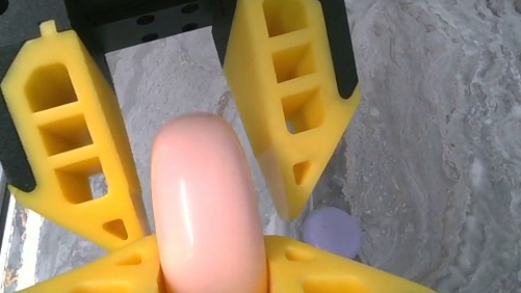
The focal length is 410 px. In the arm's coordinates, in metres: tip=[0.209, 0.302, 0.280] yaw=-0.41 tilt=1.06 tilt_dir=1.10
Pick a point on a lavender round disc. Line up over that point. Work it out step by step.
Lavender round disc: at (331, 230)
Going straight down, the gripper lands at: (216, 256)
Offset right in the image ≈ 0.125 m
Offset up in the image ≈ 0.085 m
Image right, in the arm's axes = (cos(yaw), sin(yaw)) = (cos(-0.41), sin(-0.41)) = (0.917, -0.399)
Image up, in the arm's axes = (-sin(yaw), cos(yaw)) = (0.399, 0.917)
Move = offset right × image right + offset up × image up = 0.125 × (0.917, -0.399) + 0.085 × (0.399, 0.917) = (0.149, 0.028) m
Target = tip + move = (0.209, 0.302) + (0.149, 0.028) = (0.358, 0.330) m
Distance to move = √(0.149² + 0.028²) = 0.152 m
Lined up before the move (within 0.02 m)? 0.152 ≥ 0.02, so no
